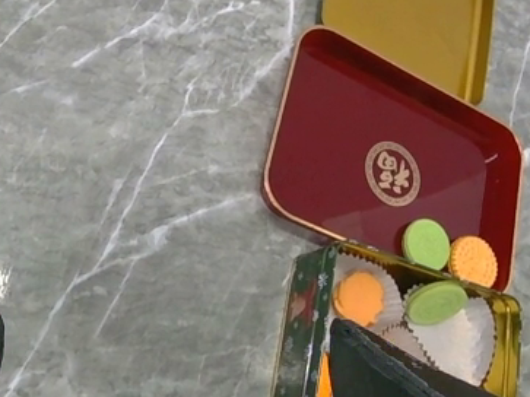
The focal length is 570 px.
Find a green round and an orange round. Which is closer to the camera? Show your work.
Green round: pixel (437, 301), depth ≈ 42.5 cm
Orange round: pixel (472, 263), depth ≈ 46.8 cm
Depths: 42.5 < 46.8
Answer: green round
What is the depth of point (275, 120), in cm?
44.2
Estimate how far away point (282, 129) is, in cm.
43.8
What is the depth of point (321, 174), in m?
0.445
